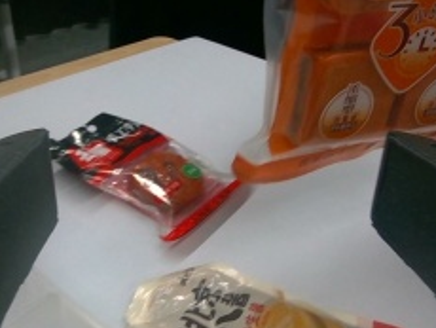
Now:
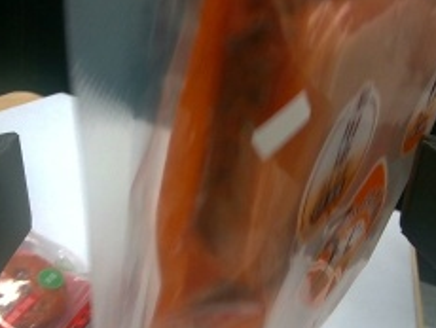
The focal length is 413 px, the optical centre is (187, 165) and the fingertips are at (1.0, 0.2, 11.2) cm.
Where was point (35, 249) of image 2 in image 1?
[178, 151]
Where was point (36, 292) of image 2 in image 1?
[181, 179]
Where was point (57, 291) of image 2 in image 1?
[196, 180]
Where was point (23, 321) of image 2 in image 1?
[172, 196]
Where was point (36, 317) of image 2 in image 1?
[181, 196]
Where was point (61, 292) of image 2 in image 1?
[199, 182]
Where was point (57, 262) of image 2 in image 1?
[196, 162]
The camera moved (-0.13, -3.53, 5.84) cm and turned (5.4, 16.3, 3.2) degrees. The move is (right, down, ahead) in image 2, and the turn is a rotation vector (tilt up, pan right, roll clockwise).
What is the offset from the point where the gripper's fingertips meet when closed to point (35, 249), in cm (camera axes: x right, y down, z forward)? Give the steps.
Same point in image 1: (178, 151)
Lens distortion: small
Corrected for the turn = (178, 151) rotated by (-5.4, -16.3, -3.2) degrees = (57, 194)
Parallax in y = 194 - 249 = -55 px
Pixels from centre = 194 - 165 = 29 px
Depth = (focal length × move down - pixels from centre × move ahead) / parallax = (413 × (-3.53) - 29 × 5.84) / (-55) = (-1457.89 - 169.36) / (-55) = -1627.25 / (-55) = 29.6 cm
Right of the camera = (x - centre x) × depth / focal length = (35 - 187) × 29.6 / 413 = -10.9 cm
Down from the camera = (y - centre y) × depth / focal length = (249 - 165) × 29.6 / 413 = 6.0 cm
Offset = (right, down, depth) - fingertips = (-10.9, 6.0, 29.6) - (1.0, 0.2, 11.2) = (-11.9, 5.8, 18.4) cm
Would closing now pinch that exact spot? no
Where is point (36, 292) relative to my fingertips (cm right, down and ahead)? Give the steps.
Same point in image 1: (181, 179)
Lens distortion: small
Corrected for the turn = (181, 179) rotated by (-5.4, -16.3, -3.2) degrees = (61, 224)
Parallax in y = 224 - 292 = -68 px
Pixels from centre = 224 - 165 = 59 px
Depth = (focal length × move down - pixels from centre × move ahead) / parallax = (413 × (-3.53) - 59 × 5.84) / (-68) = (-1457.89 - 344.56) / (-68) = -1802.45 / (-68) = 26.5 cm
Right of the camera ≈ -9.7 cm
Down from the camera ≈ 8.3 cm
Offset = (right, down, depth) - fingertips = (-9.7, 8.3, 26.5) - (1.0, 0.2, 11.2) = (-10.7, 8.1, 15.3) cm
Would closing now pinch that exact spot? no
